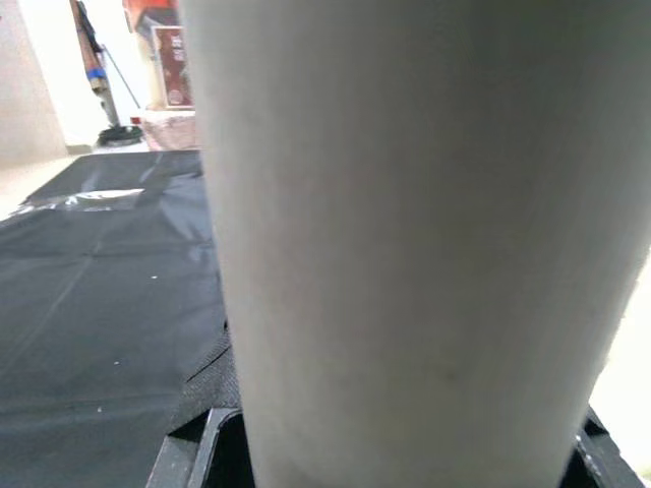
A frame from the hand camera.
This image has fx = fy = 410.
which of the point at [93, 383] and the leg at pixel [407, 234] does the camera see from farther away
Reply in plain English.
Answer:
The point at [93, 383] is further away.
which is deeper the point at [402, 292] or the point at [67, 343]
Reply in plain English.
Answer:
Farther: the point at [67, 343]
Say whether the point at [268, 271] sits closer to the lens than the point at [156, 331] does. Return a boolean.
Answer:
true
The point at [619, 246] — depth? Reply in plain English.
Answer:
4.6 cm.
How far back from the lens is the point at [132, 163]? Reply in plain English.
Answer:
About 78.8 cm.
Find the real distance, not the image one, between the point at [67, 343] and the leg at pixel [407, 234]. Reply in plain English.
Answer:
39.2 cm or so.
